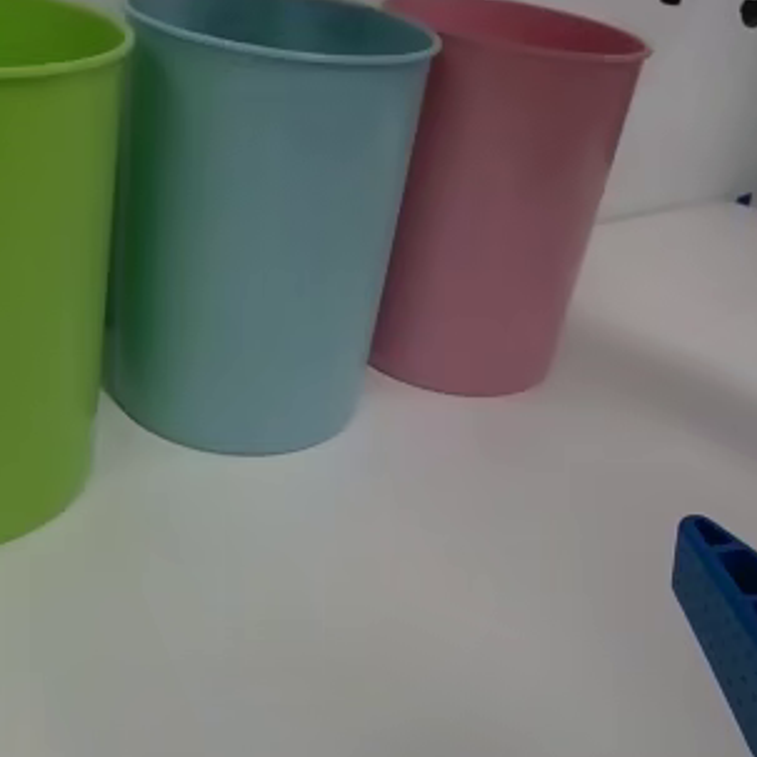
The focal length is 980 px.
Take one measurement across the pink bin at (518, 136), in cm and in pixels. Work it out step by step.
Real size ≈ 24.7 cm
Edges: (500, 393), (519, 4)
Size in pixels = √((519 − 500)² + (393 − 4)²) = 389 px
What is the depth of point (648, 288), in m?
0.801
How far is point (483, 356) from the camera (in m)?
0.585
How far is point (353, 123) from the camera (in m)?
0.442
